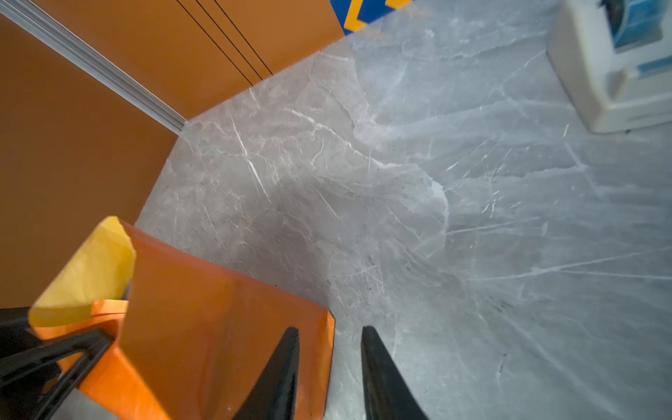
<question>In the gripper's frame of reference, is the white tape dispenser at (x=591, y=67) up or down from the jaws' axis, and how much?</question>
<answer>up 3.7 in</answer>
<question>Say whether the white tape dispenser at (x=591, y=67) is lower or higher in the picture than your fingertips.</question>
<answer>higher</answer>
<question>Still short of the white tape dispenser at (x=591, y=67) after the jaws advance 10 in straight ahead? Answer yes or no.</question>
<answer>no</answer>
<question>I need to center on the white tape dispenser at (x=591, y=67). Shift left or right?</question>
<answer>right</answer>
